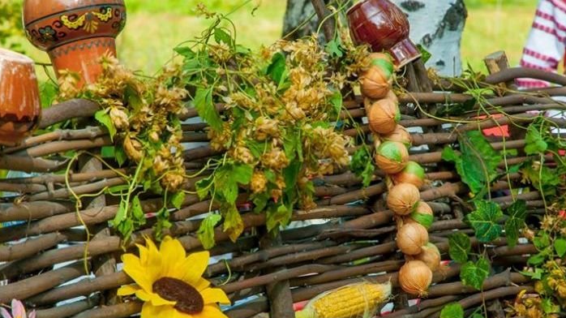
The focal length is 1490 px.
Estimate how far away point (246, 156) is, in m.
2.474
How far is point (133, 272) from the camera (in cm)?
242.2
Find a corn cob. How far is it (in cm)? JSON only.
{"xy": [345, 303], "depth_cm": 266.2}
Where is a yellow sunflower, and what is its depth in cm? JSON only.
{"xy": [178, 298], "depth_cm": 245.5}
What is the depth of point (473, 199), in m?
2.801
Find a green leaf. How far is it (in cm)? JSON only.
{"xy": [474, 161], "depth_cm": 282.2}
